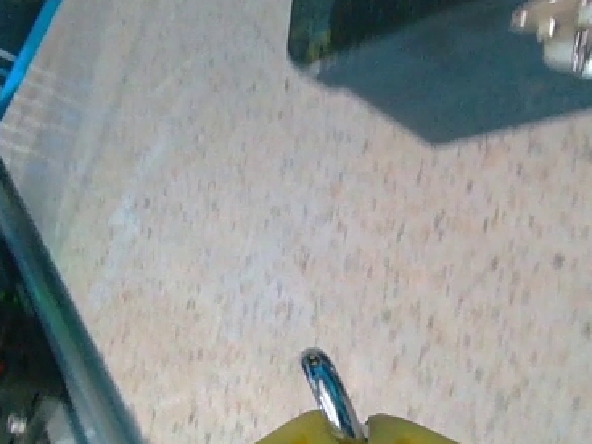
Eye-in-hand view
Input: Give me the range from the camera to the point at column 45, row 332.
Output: 0.438m
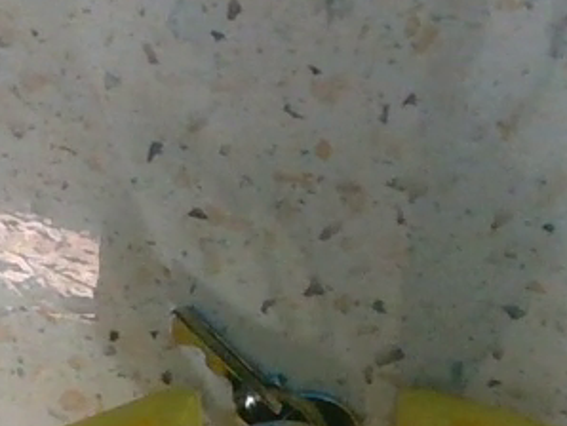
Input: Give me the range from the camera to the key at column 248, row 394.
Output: 0.094m
